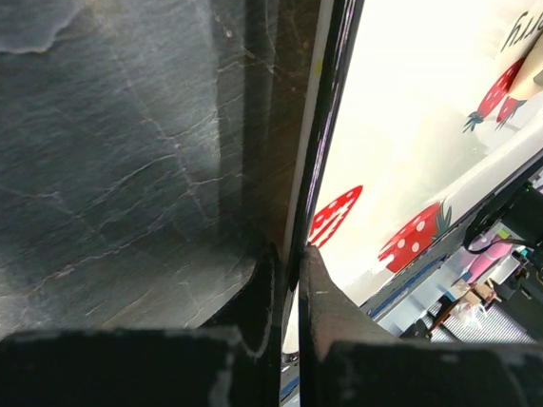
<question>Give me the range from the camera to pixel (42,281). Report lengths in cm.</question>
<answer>about 8.7 cm</answer>
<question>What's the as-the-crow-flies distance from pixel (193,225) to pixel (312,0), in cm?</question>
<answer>about 6.1 cm</answer>
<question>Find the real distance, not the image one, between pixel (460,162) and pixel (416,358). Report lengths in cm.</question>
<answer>about 24.7 cm</answer>
